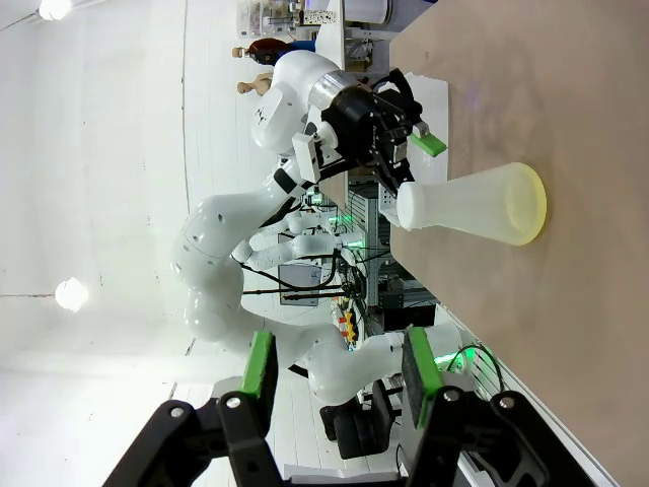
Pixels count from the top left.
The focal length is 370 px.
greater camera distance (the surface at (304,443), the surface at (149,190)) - The surface at (149,190)
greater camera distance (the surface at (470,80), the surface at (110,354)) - The surface at (110,354)
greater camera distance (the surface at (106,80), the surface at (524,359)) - The surface at (106,80)
